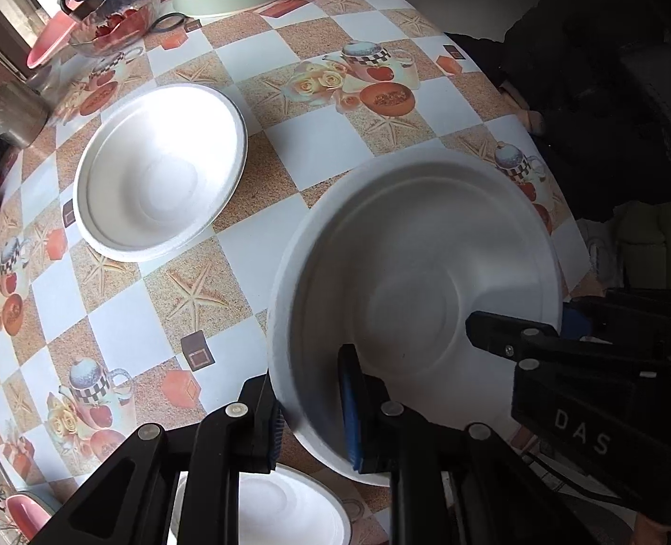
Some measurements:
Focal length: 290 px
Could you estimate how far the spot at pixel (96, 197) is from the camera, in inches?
The spot at pixel (96, 197) sits about 6.9 inches away.
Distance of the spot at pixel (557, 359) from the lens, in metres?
Looks like 0.078 metres.
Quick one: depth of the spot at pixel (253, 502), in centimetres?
18.5 centimetres or so.
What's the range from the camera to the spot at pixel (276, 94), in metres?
Maybe 0.233 metres.
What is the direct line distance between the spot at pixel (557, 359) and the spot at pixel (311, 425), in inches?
Roughly 3.6 inches.
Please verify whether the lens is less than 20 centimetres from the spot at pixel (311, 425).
yes
